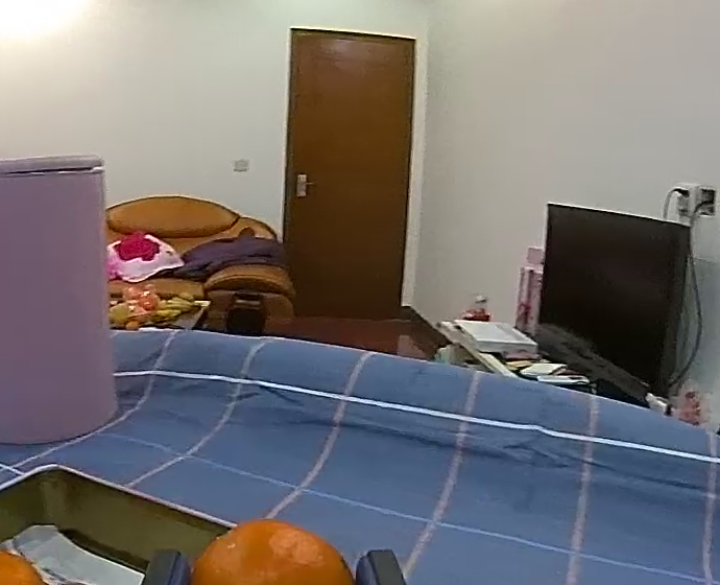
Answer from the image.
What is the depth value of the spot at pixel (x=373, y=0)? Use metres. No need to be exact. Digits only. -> 4.29
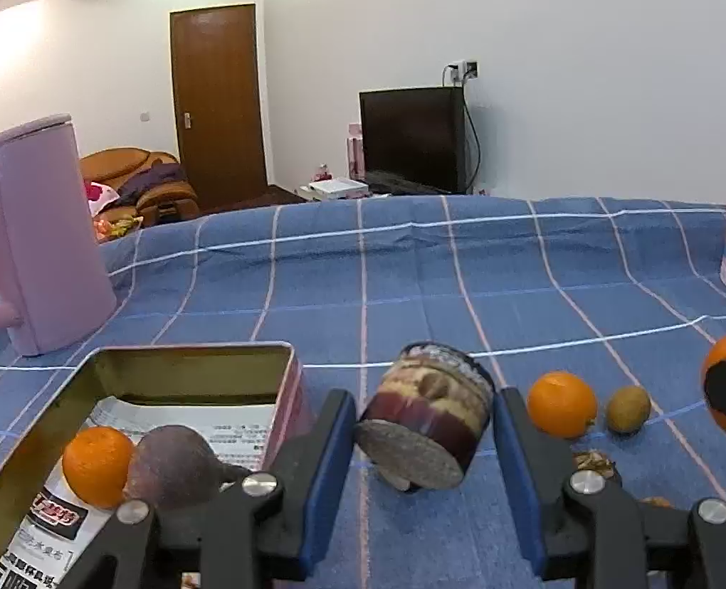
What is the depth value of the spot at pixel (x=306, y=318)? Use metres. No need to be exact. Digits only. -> 0.36
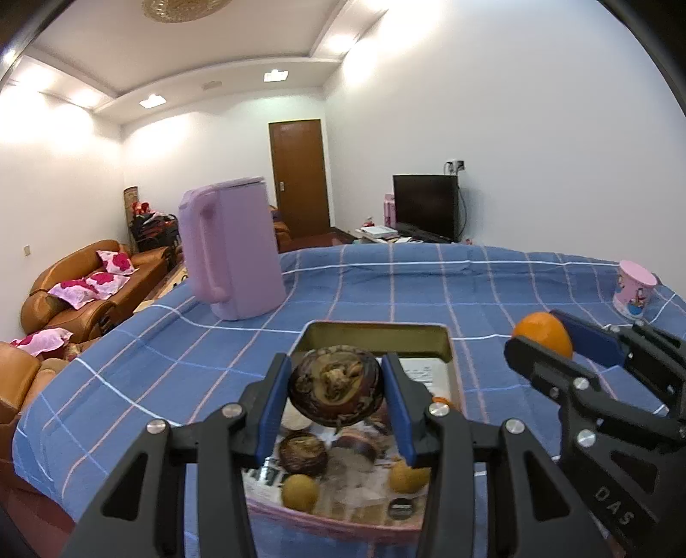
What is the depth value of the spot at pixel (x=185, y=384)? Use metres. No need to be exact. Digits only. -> 0.25
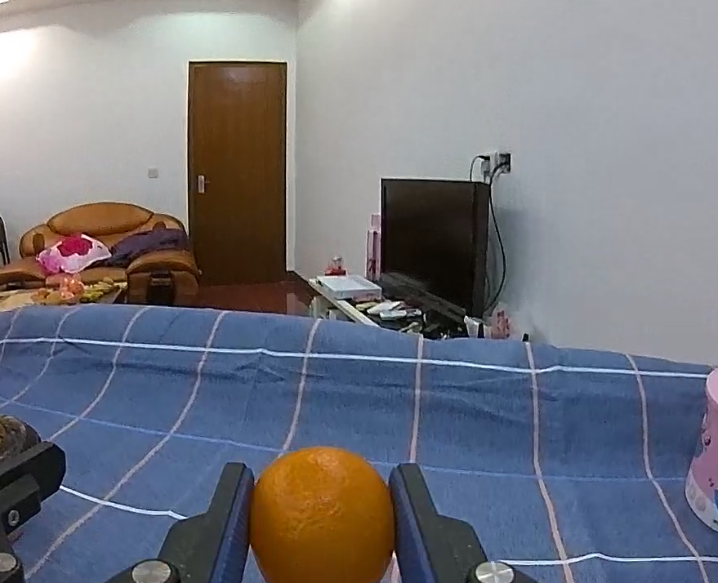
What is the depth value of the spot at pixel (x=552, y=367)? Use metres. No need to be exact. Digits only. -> 0.36
